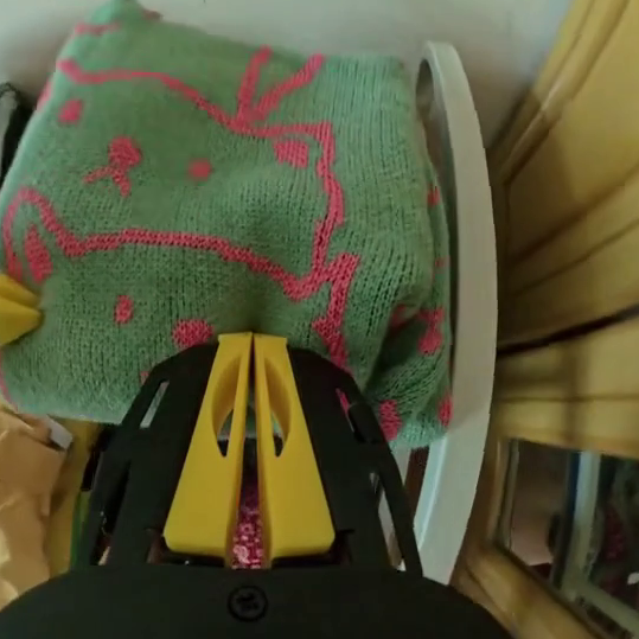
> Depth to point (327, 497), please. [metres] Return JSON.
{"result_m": 0.067}
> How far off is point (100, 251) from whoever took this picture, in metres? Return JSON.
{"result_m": 0.108}
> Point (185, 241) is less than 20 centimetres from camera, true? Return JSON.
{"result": true}
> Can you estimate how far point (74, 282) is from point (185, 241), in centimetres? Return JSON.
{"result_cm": 5.0}
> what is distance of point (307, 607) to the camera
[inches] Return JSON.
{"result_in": 1.6}
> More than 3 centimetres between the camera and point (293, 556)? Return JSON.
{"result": true}
